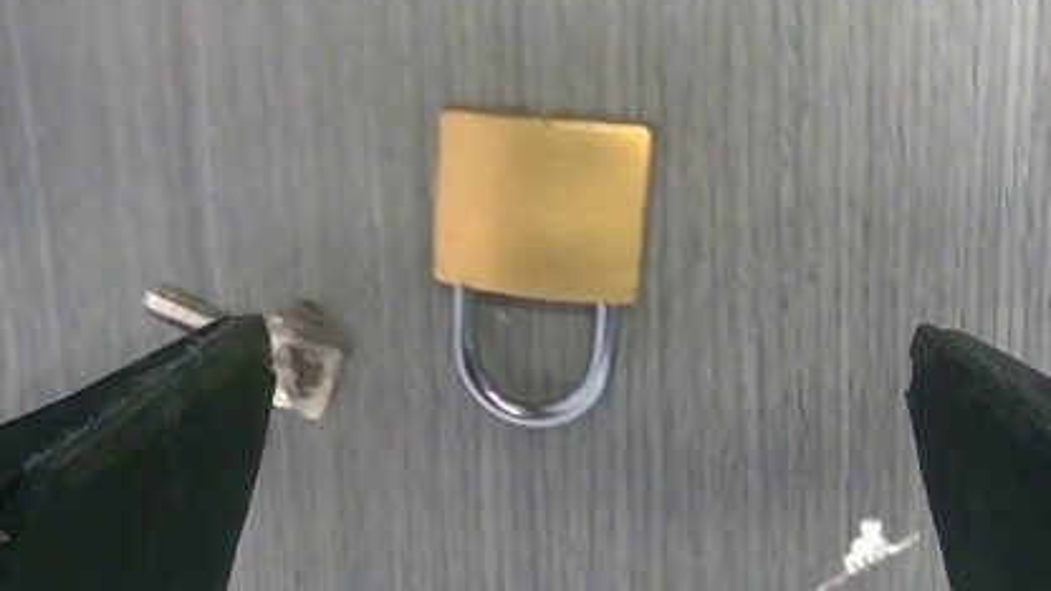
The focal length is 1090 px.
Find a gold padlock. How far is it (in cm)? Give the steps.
Pixel: (541, 180)
Opposite edges: (434, 262), (641, 278)
Apparent size = sqrt((641 - 434)^2 + (278 - 262)^2) = 208 px
Real size: about 3.6 cm
Depth = focal length * real size / apparent size = 1090 * 3.6 / 208 = 18.9 cm
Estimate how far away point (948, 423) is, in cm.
13.4
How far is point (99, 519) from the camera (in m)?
0.10
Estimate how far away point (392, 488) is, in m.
0.21
